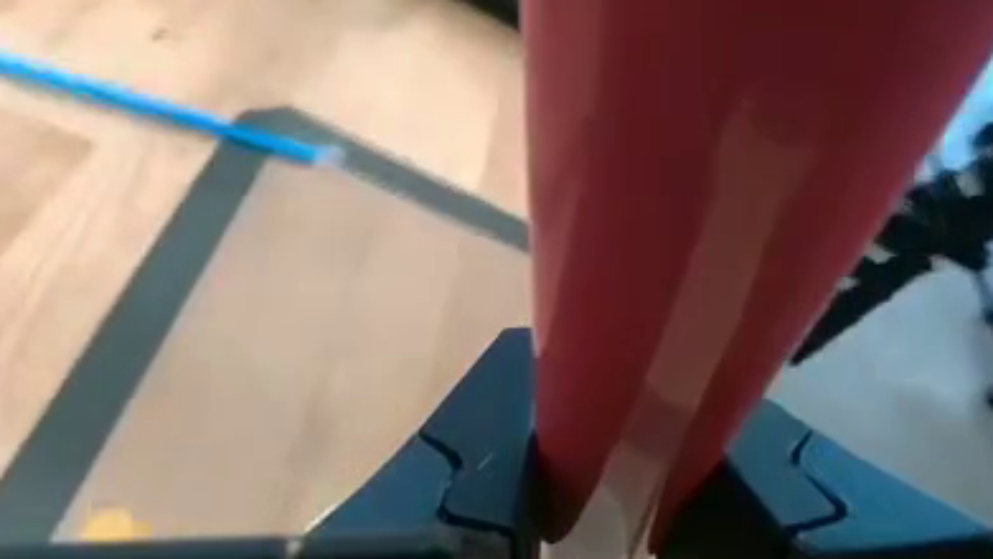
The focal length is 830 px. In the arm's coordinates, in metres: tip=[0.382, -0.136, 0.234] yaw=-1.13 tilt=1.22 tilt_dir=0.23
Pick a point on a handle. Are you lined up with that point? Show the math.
Handle: at (605, 473)
Going straight down, the gripper lands: below the picture
Gap right in the picture ≈ -0.012 m
Gap up in the picture ≈ -0.030 m (as if seen from straight overhead; perspective puts the point's pixel above the landing spot)
Picture right, in the arm's axes = (cos(yaw), sin(yaw)) = (cos(-1.13), sin(-1.13)) = (0.427, -0.904)
Picture up, in the arm's axes = (-sin(yaw), cos(yaw)) = (0.904, 0.427)
Move = gap right × picture right + gap up × picture up = -0.012 × (0.427, -0.904) + (-0.030) × (0.904, 0.427) = (-0.032, -0.002) m
New position = tip + move = (0.382, -0.136) + (-0.032, -0.002) = (0.350, -0.138) m
Length of the move = √((-0.032)² + (-0.002)²) = 0.032 m
Lined up (within 0.02 m)? 0.032 ≥ 0.02, so no
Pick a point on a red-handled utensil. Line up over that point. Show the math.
Red-handled utensil: at (778, 80)
Going straight down, the gripper lands: below the picture
Gap right in the picture ≈ -0.027 m
Gap up in the picture ≈ -0.030 m (as if seen from straight overhead; perspective puts the point's pixel above the landing spot)
Picture right, in the arm's axes = (cos(yaw), sin(yaw)) = (cos(-1.13), sin(-1.13)) = (0.427, -0.904)
Picture up, in the arm's axes = (-sin(yaw), cos(yaw)) = (0.904, 0.427)
Move = gap right × picture right + gap up × picture up = -0.027 × (0.427, -0.904) + (-0.030) × (0.904, 0.427) = (-0.039, 0.012) m
New position = tip + move = (0.382, -0.136) + (-0.039, 0.012) = (0.343, -0.124) m
Length of the move = √((-0.039)² + 0.012²) = 0.041 m
Lined up already (within 0.02 m)? 0.041 ≥ 0.02, so no
